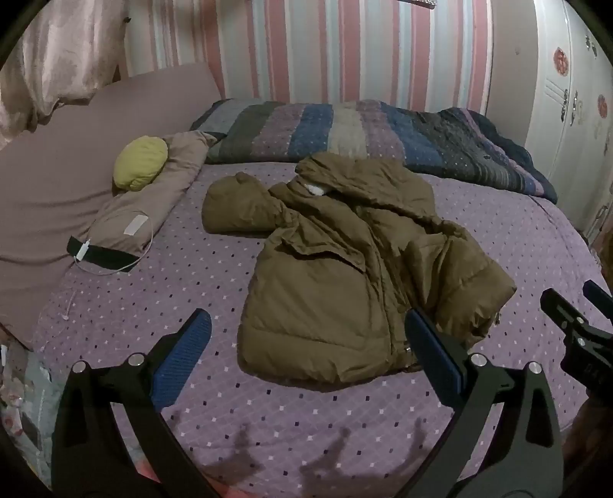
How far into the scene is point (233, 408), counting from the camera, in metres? Estimated at 0.318 m.
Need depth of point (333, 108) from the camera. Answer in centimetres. Its depth is about 119.8 cm.
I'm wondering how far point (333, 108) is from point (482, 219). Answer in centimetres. Best guess: 102.1 cm.
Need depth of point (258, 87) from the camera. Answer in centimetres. Close to 164.0 cm.
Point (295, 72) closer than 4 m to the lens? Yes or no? yes
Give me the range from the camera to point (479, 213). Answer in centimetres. It's 64.8 cm away.
